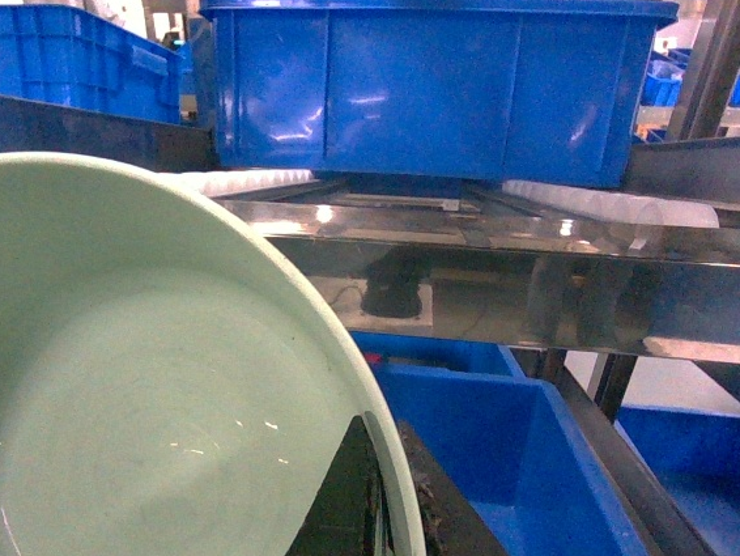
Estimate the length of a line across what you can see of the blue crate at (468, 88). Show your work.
Actual size ~ 45.7 cm
Endpoints: (218, 82), (639, 93)
Size in pixels = sqrt((639 - 218)**2 + (93 - 82)**2) = 421 px
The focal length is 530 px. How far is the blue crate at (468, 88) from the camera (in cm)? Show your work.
Depth = focal length * actual size / size in pixels = 530 * 45.7 / 421 = 57.5 cm
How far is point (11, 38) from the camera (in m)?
0.609
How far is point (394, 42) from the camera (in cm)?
55.5
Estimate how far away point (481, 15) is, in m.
0.535
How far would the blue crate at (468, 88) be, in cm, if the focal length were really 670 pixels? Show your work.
Depth = focal length * actual size / size in pixels = 670 * 45.7 / 421 = 72.7 cm
